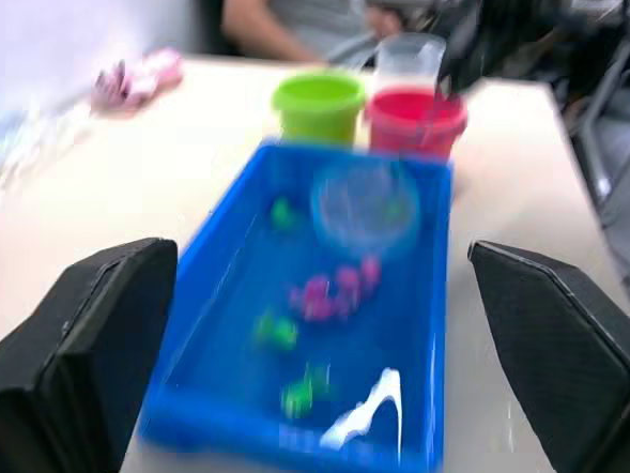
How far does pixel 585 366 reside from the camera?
0.064m

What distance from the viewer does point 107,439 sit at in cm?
6.5

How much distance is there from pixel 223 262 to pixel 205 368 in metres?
0.095

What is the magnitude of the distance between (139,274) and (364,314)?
0.269 m

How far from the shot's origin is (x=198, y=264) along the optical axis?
325 millimetres

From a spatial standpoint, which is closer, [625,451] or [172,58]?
[625,451]

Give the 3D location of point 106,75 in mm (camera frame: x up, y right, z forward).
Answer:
(289, -376, 744)

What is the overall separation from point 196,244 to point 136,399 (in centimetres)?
25.6

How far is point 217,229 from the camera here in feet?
1.134

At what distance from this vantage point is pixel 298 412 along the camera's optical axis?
27.1cm

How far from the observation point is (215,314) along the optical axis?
332mm

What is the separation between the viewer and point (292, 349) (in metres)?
0.307

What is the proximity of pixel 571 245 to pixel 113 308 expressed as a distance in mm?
455

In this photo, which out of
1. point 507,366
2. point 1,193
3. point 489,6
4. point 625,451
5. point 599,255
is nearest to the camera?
point 625,451

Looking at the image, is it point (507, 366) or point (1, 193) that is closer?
point (507, 366)

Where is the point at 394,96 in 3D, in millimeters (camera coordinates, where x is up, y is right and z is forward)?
(171, 96, 516)

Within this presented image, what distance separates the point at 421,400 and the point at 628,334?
0.182m

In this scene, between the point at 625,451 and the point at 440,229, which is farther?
the point at 440,229

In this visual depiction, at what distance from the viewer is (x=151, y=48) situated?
0.841 m

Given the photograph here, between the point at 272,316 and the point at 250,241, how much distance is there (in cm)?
9.5

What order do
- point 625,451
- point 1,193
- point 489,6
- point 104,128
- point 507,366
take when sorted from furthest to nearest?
point 104,128, point 1,193, point 489,6, point 507,366, point 625,451

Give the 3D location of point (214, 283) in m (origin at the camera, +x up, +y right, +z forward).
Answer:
(-0.039, -0.084, 0.349)

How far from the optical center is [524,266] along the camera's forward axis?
7.9 cm
